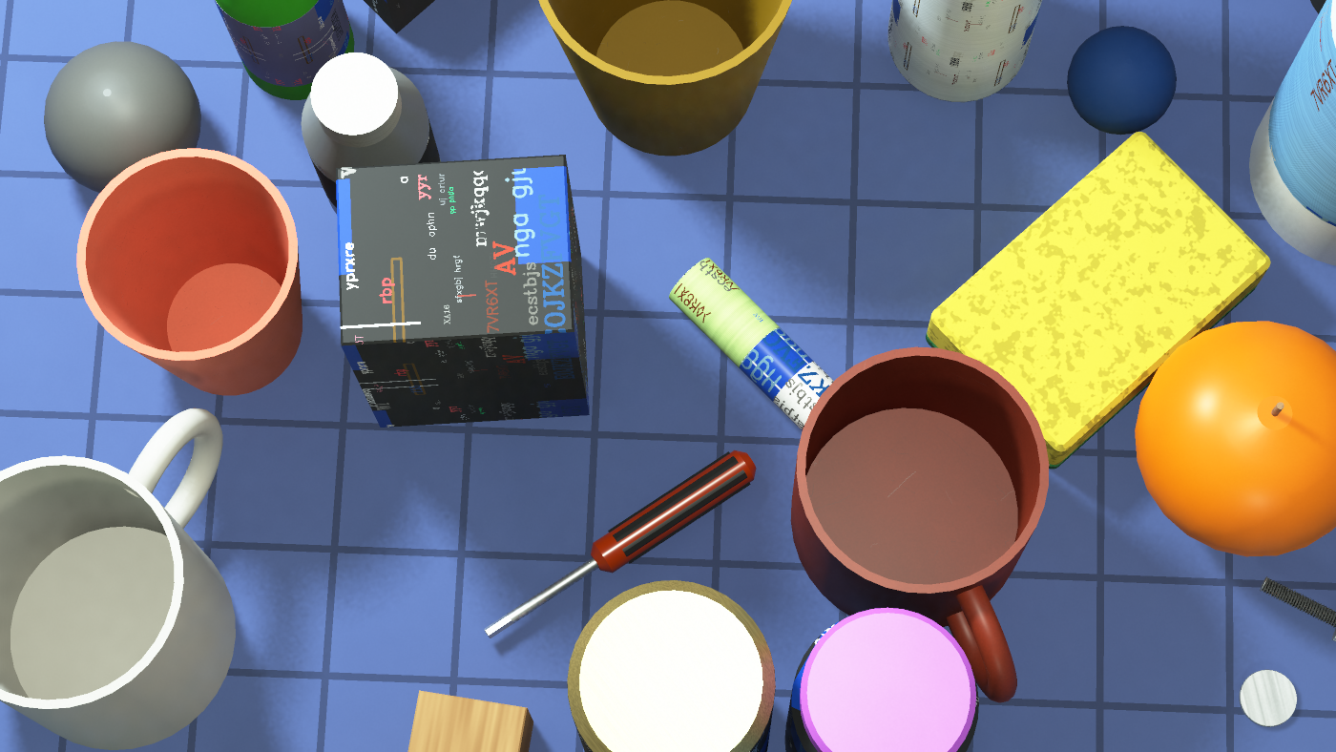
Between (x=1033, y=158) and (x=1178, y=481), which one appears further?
(x=1033, y=158)

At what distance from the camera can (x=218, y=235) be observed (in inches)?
41.70

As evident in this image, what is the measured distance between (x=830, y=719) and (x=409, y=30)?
1.115 feet

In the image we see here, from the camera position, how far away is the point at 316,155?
1.03 metres

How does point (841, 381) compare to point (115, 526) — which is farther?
point (115, 526)

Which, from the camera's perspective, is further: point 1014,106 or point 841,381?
point 1014,106

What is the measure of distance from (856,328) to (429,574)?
180 mm

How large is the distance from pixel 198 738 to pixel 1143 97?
1.349 feet

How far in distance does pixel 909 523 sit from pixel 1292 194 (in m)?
0.18

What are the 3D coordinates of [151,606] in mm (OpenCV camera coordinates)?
(-186, 83, 1051)

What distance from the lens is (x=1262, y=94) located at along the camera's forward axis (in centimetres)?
109.7

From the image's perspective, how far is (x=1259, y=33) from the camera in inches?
43.42

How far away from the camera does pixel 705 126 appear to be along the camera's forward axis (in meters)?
1.05

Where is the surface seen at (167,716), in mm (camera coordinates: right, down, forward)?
(-174, 118, 1014)

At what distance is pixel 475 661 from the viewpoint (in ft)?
3.44

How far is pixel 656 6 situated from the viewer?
1105mm

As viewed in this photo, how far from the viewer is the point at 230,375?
3.369ft
